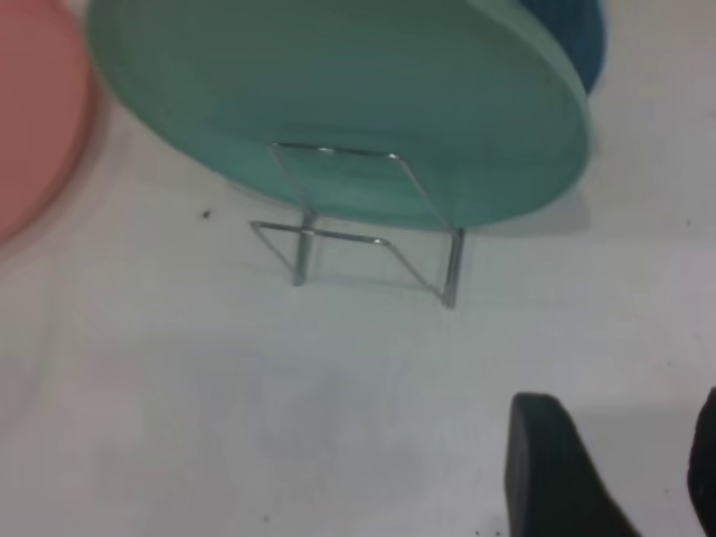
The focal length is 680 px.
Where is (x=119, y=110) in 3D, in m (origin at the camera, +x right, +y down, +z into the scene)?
(-0.147, -0.104, 0.434)

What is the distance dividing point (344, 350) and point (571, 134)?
0.551ft

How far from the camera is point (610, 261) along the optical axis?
33.7 cm

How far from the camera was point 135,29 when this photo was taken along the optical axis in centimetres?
25.5

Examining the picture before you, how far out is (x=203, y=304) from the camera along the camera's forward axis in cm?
38.5

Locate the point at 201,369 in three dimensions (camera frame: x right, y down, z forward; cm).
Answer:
(-8.2, 5.3, 37.5)

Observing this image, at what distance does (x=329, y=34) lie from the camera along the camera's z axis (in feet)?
0.76

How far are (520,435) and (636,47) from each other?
316 millimetres

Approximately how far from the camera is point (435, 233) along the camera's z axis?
363 millimetres

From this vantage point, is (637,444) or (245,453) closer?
(637,444)

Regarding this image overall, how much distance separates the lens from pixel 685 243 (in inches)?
13.02

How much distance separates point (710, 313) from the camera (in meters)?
0.32

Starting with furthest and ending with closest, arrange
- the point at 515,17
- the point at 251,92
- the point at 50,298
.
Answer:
the point at 50,298 > the point at 251,92 > the point at 515,17

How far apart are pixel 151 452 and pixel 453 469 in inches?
6.38

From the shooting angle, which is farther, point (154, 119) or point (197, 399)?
point (197, 399)

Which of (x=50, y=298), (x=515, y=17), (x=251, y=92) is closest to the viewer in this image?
(x=515, y=17)

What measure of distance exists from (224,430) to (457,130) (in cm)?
20.1

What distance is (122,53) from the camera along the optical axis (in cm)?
26.9

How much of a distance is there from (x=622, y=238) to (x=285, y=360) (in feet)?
0.60

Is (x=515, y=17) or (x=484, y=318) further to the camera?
(x=484, y=318)

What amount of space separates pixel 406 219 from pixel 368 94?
104 millimetres

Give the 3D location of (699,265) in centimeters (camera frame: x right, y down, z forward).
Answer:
(16.5, -0.4, 32.7)

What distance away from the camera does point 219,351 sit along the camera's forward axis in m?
0.38
